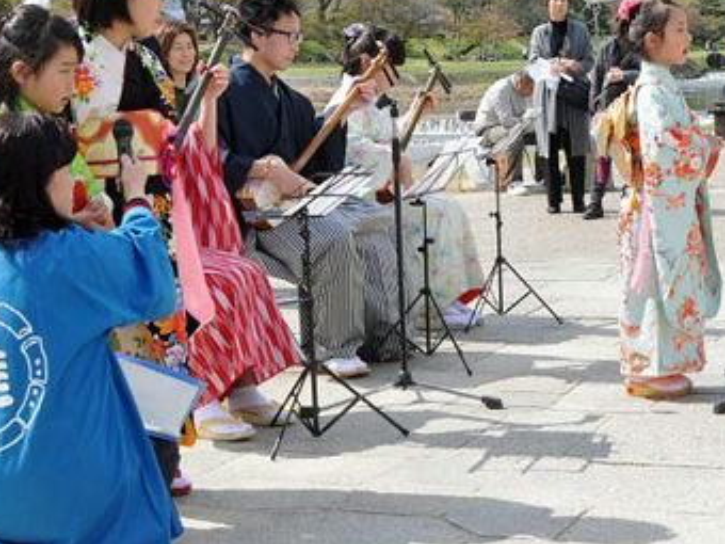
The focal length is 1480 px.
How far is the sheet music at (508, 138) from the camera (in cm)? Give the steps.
Opposite edges: (487, 156), (532, 124)
Real size ≈ 30.1 cm
Size in the image = √((532 − 487)² + (156 − 124)²) = 55 px
Distance from the camera = focal length × real size ÷ size in the image = 1480 × 30.1 ÷ 55 = 810.0 cm
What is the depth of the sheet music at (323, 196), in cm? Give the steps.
Opposite edges: (271, 226), (365, 171)
Real size ≈ 42.3 cm
Size in the image = √((365 − 271)² + (226 − 171)²) = 109 px
Distance from the camera = focal length × real size ÷ size in the image = 1480 × 42.3 ÷ 109 = 574.3 cm
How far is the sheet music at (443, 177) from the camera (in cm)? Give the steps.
Opposite edges: (404, 197), (474, 149)
Real size ≈ 40.6 cm
Size in the image = √((474 − 404)² + (197 − 149)²) = 85 px
Distance from the camera = focal length × real size ÷ size in the image = 1480 × 40.6 ÷ 85 = 706.9 cm
